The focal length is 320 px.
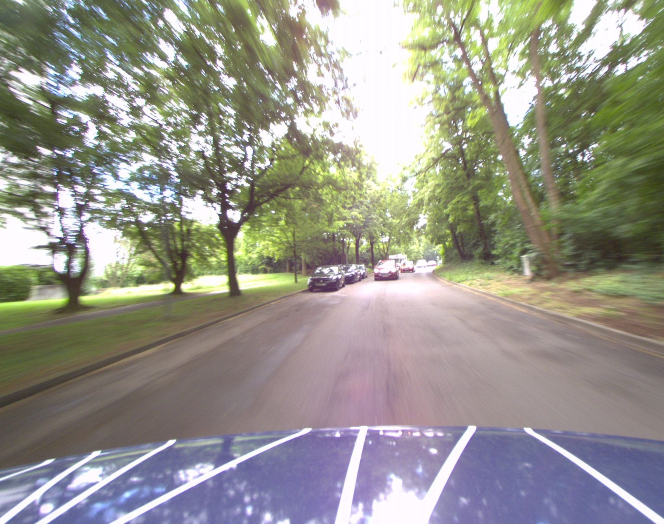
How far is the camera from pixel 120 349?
22.9 ft

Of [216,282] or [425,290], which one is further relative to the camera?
[216,282]

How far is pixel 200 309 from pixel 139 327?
11.5ft

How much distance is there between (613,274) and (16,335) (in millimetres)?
19233

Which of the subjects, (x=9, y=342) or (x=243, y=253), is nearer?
(x=9, y=342)

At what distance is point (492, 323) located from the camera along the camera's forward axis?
25.6ft

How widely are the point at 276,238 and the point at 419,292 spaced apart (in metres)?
15.0

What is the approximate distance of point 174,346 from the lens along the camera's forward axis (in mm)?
7288

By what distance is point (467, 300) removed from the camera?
12219 mm

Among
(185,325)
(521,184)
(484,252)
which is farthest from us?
(484,252)

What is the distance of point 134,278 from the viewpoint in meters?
62.9

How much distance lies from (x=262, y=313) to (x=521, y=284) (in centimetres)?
1045

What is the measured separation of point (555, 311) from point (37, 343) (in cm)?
1295

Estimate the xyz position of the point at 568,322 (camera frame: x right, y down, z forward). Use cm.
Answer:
(536, 136, 666)

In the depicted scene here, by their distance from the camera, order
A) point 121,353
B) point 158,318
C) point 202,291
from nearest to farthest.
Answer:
point 121,353 → point 158,318 → point 202,291

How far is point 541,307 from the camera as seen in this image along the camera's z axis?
8277 mm

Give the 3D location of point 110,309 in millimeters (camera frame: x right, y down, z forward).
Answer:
(-10789, 2383, 17075)

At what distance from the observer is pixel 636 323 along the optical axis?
544 centimetres

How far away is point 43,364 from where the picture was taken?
6232 millimetres

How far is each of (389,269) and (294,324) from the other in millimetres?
18524

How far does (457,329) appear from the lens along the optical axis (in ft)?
24.3

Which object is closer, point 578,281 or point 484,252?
point 578,281

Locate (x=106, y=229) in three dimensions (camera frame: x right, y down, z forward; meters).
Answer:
(-14.42, -2.07, 22.54)
